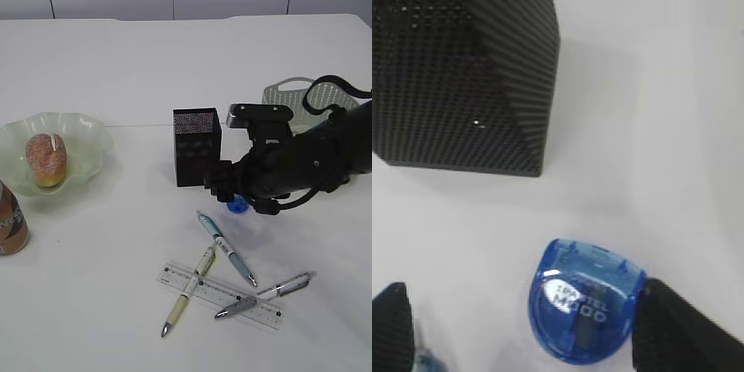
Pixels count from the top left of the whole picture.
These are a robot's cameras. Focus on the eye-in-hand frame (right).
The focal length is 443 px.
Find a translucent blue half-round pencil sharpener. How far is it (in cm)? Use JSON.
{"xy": [584, 302], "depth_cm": 15.0}
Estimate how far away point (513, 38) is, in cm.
13.0
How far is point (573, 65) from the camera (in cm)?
20.0
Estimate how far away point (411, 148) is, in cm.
17.7
